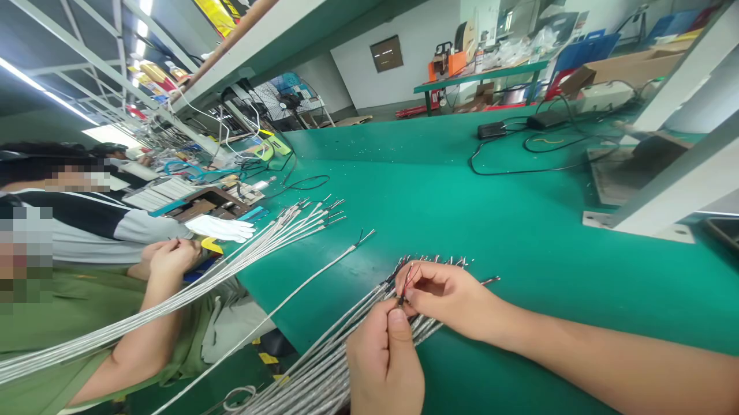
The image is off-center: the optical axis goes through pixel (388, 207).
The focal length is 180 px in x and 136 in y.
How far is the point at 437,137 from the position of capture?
28.45 inches

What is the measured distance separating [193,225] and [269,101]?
5.858 ft

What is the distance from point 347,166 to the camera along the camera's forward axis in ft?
2.32

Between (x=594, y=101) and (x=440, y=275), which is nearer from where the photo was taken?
(x=440, y=275)

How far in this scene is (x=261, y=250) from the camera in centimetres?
42.2

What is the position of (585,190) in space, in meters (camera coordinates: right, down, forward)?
(0.371, -0.042, 0.341)

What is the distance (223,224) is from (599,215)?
2.681ft

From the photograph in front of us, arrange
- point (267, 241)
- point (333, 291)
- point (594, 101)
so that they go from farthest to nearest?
point (594, 101) > point (267, 241) > point (333, 291)

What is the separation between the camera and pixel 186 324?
0.49m

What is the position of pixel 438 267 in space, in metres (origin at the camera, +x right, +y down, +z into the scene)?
(0.056, 0.089, 0.203)

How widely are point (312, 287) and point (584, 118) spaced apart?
0.89 metres

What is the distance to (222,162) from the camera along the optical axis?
3.786ft

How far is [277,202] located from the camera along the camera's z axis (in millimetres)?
617

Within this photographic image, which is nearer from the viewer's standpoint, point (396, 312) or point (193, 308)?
point (396, 312)

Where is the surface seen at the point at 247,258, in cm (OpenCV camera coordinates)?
(-31.6, 15.4, 41.0)

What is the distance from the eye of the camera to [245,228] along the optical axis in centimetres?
51.1

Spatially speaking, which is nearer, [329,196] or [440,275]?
[440,275]

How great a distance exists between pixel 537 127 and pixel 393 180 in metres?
0.52

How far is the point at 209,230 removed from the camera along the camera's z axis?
0.46 metres

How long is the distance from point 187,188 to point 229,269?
0.30 m

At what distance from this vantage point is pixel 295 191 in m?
0.64

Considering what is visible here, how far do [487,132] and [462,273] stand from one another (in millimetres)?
625

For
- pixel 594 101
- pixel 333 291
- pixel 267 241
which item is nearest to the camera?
pixel 333 291
